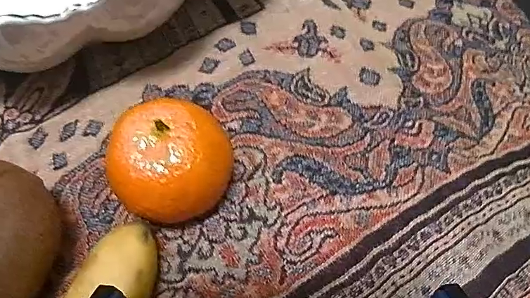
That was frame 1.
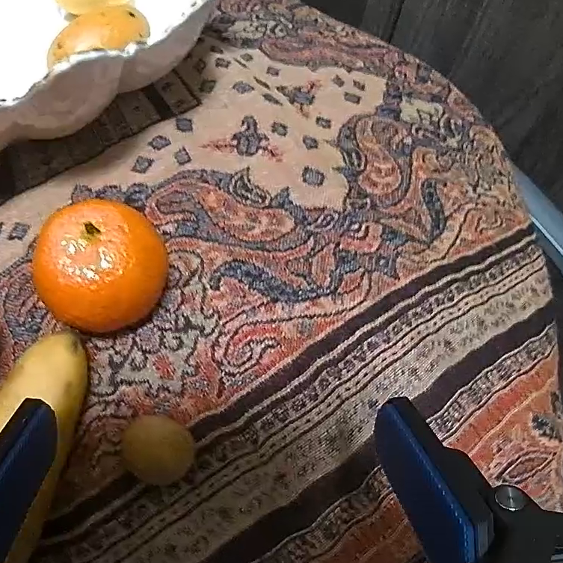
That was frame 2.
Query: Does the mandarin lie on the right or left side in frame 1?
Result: left
